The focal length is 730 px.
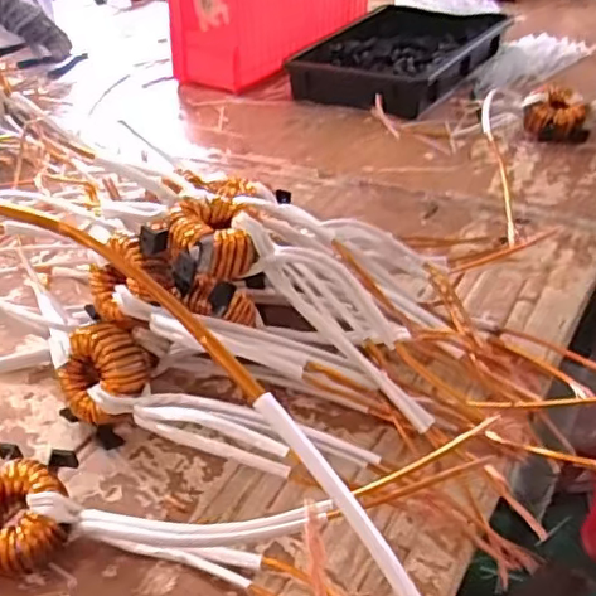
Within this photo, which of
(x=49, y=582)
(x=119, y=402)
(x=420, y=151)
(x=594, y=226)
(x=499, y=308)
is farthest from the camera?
(x=420, y=151)

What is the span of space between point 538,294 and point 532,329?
0.189 feet

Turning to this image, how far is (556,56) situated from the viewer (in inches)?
50.40

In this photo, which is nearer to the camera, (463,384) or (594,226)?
(463,384)

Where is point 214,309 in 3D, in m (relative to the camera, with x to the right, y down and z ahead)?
(-0.071, 0.010, 0.617)

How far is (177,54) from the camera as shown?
1238mm

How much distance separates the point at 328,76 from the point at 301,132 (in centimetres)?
12.1

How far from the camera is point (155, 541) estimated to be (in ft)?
1.591

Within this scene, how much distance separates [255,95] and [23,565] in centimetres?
90.0

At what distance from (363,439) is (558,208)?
0.433m

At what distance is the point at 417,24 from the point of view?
1413 millimetres

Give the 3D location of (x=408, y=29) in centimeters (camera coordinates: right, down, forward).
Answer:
(19.2, -47.9, 141.2)

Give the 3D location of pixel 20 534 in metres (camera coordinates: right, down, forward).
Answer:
(-0.185, 0.158, 0.460)

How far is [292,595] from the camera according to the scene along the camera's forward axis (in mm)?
470

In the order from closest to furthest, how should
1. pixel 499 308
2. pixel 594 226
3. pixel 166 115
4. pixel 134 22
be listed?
pixel 499 308 → pixel 594 226 → pixel 166 115 → pixel 134 22

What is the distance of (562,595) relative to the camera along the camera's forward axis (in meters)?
1.113

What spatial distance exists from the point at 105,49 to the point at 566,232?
0.990m

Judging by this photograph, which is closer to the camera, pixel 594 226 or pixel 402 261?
pixel 402 261

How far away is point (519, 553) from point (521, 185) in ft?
1.773

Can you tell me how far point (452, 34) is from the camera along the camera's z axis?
1384mm

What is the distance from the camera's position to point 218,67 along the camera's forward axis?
1206mm

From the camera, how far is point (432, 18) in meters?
1.411

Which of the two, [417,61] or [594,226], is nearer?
[594,226]
